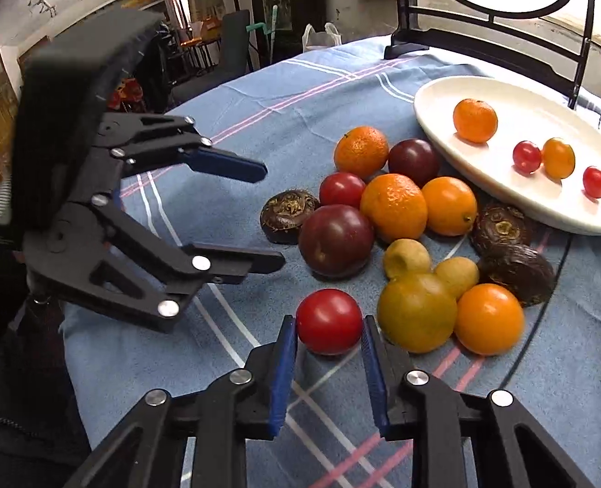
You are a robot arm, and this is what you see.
Calculate the distance from the point at (497, 249) to the point at (409, 100). Report lengths in inches. Tell me briefly. -> 10.1 in
Calculate the distance from the point at (311, 479) to the point at (333, 432). Report lengths in inches. Tell me briefly. -> 1.0 in
Calculate the distance from the point at (395, 216) to the point at (159, 179). Report lengths in inches. Tell me briefly. -> 9.6 in
